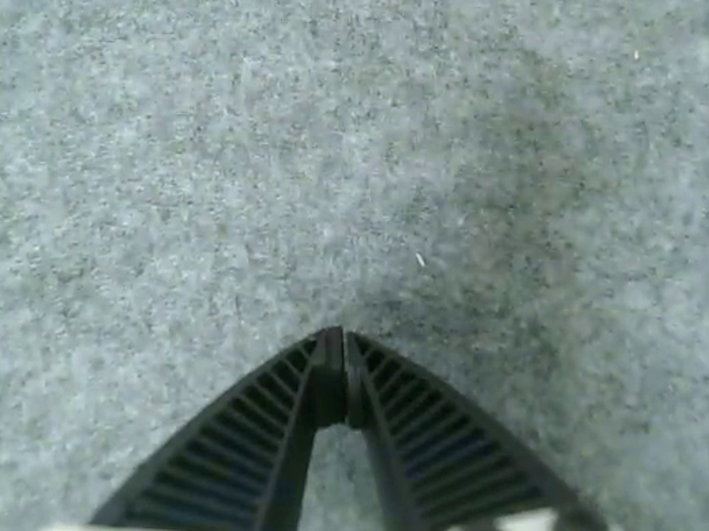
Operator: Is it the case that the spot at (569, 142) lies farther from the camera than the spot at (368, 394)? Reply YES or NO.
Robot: YES
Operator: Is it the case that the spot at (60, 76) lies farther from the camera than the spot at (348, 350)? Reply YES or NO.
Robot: YES
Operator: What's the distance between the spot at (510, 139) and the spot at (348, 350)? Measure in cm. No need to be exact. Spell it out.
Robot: nine centimetres
